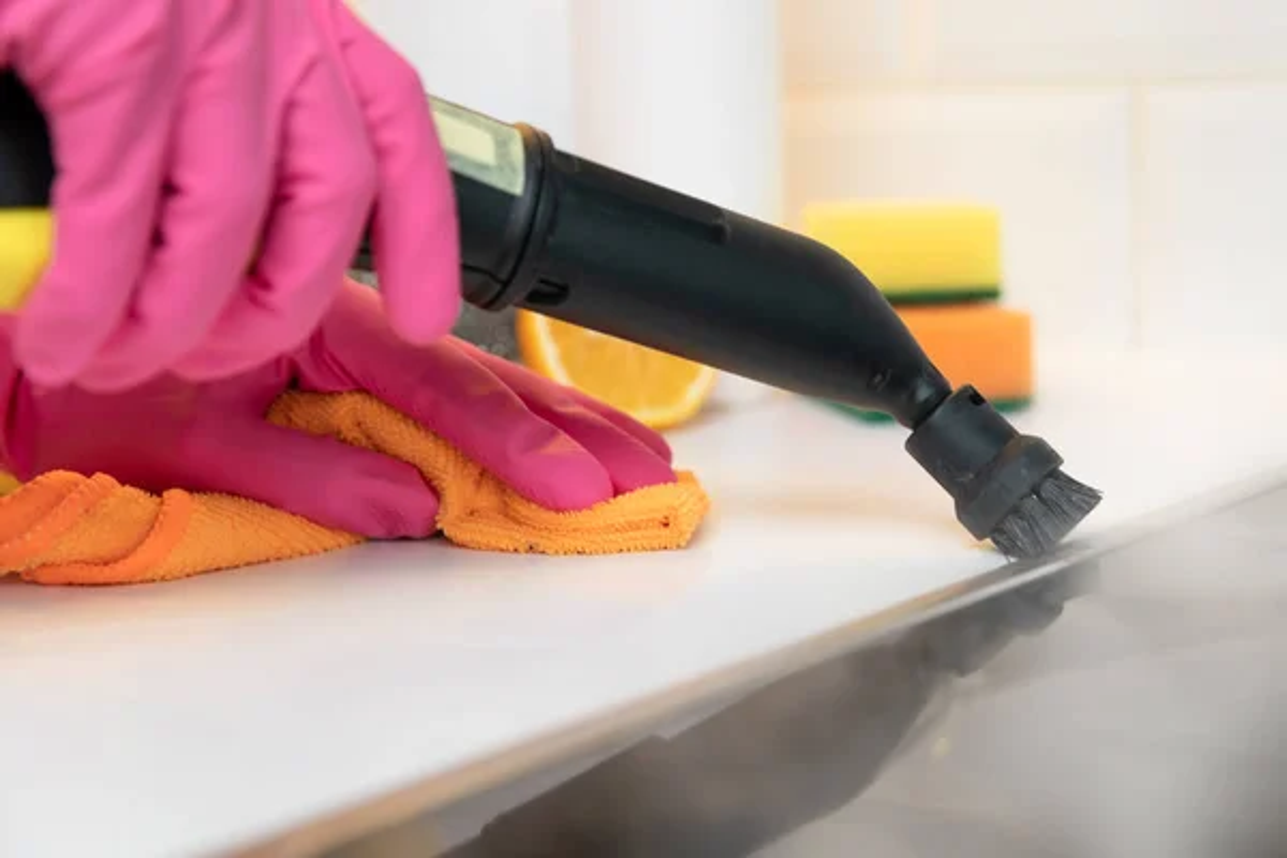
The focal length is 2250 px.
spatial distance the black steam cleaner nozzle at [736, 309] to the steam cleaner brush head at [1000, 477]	9.5 cm
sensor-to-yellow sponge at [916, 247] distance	88.6 cm
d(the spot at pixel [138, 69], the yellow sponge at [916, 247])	42.9 cm
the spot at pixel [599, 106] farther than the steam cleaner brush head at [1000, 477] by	25.7 cm
